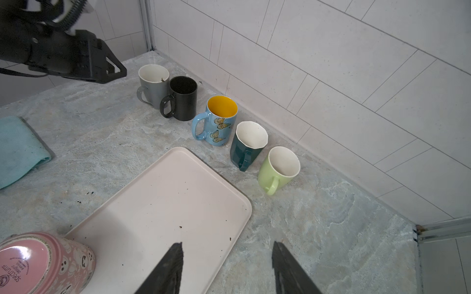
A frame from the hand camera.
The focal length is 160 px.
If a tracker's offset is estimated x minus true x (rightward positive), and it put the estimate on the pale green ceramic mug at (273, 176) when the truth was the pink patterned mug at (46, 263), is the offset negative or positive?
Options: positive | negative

positive

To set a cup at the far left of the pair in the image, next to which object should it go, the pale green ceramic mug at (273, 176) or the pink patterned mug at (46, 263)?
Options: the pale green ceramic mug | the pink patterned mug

the pink patterned mug

